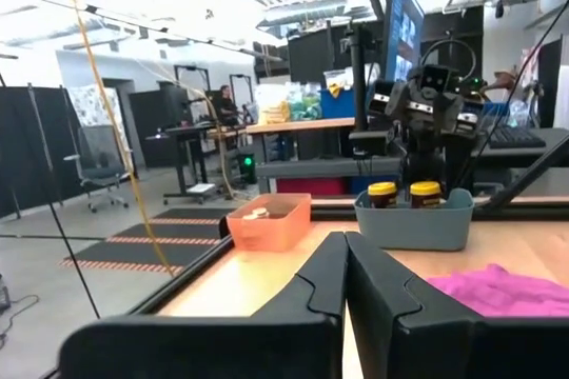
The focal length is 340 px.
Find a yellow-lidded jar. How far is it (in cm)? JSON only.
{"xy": [381, 190], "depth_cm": 60.1}
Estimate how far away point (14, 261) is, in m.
3.041
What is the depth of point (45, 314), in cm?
211.8
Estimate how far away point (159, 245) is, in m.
3.097
